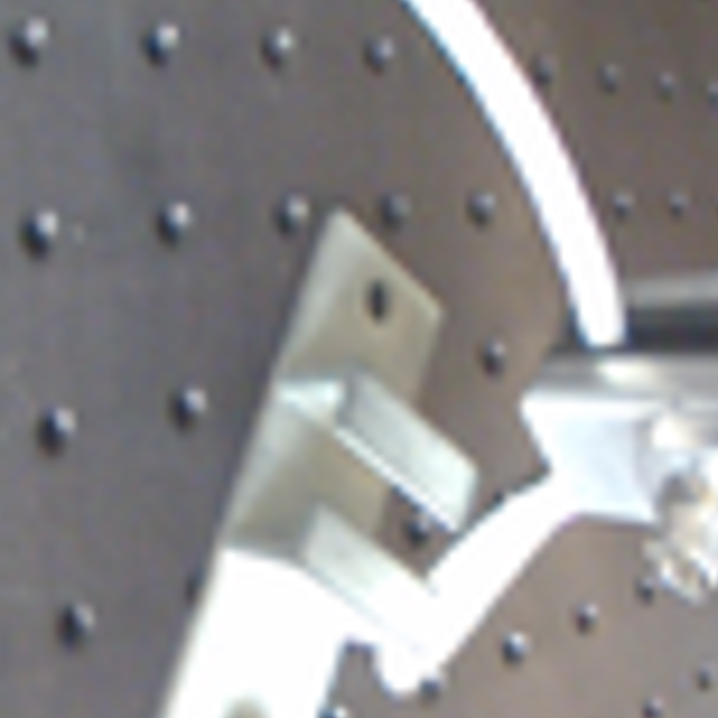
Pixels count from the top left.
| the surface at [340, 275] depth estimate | 18.8 centimetres |
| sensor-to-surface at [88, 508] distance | 16.0 centimetres |
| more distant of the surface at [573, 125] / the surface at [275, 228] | the surface at [573, 125] |
